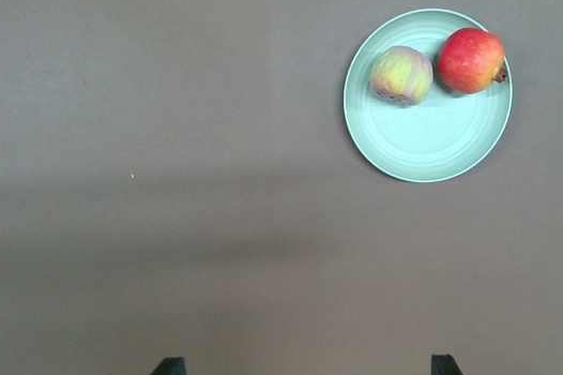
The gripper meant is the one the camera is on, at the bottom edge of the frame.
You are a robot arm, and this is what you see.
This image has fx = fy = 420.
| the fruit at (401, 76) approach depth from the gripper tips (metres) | 0.347 |
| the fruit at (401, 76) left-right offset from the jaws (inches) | right by 3.6 |
